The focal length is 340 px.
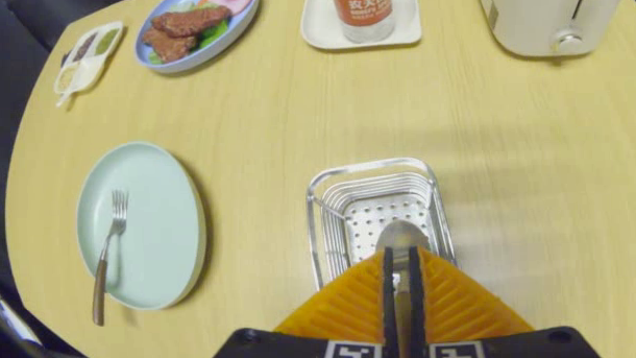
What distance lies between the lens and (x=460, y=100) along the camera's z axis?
29.2 centimetres

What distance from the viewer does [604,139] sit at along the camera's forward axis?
23.3 cm

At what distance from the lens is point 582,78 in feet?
0.84

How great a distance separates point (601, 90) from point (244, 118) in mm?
386

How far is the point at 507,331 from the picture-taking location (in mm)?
79

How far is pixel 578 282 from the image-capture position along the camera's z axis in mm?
207

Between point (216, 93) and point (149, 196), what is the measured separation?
0.16 m

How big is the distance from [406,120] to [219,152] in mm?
194

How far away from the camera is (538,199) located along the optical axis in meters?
0.24

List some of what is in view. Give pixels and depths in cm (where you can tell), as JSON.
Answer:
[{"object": "spoon", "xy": [401, 237]}, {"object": "fork", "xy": [107, 252]}, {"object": "small white sauce dish", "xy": [87, 56]}, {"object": "wire cutlery holder", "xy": [331, 194]}, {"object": "pale green plate", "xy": [165, 227], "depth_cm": 32.6}]

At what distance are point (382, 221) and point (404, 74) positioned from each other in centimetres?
17.2

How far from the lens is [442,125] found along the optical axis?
28.9 centimetres

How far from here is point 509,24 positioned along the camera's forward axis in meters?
0.24

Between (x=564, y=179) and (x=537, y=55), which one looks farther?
(x=537, y=55)

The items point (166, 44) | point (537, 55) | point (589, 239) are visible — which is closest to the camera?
point (589, 239)

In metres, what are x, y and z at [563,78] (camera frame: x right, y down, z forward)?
(0.250, -0.110, 0.264)

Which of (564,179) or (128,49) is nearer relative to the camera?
(564,179)

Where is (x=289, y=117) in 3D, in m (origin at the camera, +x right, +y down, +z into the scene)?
(-0.030, -0.070, 0.336)
